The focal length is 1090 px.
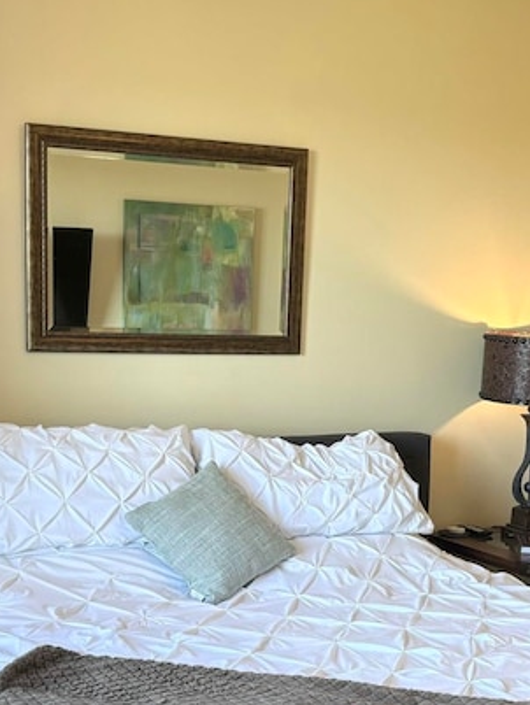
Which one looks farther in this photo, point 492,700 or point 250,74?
point 250,74

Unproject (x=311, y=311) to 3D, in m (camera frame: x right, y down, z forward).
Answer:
(0.17, -0.14, 3.97)

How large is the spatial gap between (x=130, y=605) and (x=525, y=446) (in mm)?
2054

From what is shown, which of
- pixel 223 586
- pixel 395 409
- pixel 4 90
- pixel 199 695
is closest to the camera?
pixel 199 695

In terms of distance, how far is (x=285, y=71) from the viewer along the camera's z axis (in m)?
3.90

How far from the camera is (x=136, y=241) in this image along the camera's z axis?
3.66 metres

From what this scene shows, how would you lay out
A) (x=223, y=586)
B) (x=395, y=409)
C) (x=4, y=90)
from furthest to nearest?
(x=395, y=409)
(x=4, y=90)
(x=223, y=586)

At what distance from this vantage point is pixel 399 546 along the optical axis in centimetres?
342

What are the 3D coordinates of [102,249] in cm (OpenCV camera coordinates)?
(-53, -33, 361)

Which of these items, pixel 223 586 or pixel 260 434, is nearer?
pixel 223 586

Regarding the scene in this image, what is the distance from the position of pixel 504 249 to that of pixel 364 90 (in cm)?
84

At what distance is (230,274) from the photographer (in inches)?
150

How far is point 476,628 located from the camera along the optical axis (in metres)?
2.71

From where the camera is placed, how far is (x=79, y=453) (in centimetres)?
324

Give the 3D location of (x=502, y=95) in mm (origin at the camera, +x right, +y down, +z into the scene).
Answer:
(892, -952, 4308)

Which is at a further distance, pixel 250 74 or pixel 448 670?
pixel 250 74

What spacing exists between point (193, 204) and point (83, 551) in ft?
4.21

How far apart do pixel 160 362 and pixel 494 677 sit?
5.78 feet

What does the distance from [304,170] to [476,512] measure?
1496 mm

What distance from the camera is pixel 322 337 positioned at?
13.1ft

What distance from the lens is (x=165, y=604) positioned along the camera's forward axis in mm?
2823

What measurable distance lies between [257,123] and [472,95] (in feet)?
2.96

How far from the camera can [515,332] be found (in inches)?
157
